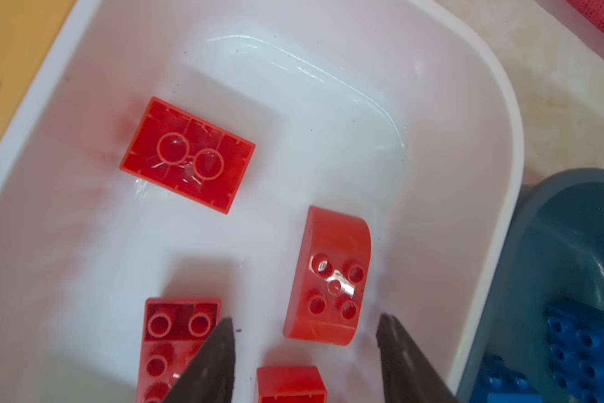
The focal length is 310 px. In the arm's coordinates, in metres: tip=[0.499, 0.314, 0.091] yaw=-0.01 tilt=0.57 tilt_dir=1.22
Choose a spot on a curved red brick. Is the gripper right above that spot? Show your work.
Curved red brick: pixel (331, 277)
Going straight down, the gripper lands at: (274, 271)
Offset right in the picture: about 0.025 m
Offset up in the picture: about 0.001 m
Picture right, in the arm's axes = (cos(yaw), sin(yaw)) = (cos(-0.01), sin(-0.01)) = (1.000, -0.010)
Picture up, in the arm's axes = (-sin(yaw), cos(yaw)) = (0.010, 1.000)
Move = offset right * picture right + offset up * picture up = 0.025 * (1.000, -0.010) + 0.001 * (0.010, 1.000) = (0.025, 0.001) m
Target = tip + move = (0.499, 0.314) + (0.025, 0.001) = (0.524, 0.315) m
Length of the move = sqrt(0.025^2 + 0.001^2) = 0.025 m
Lined up (within 0.02 m)? 0.025 >= 0.02, so no
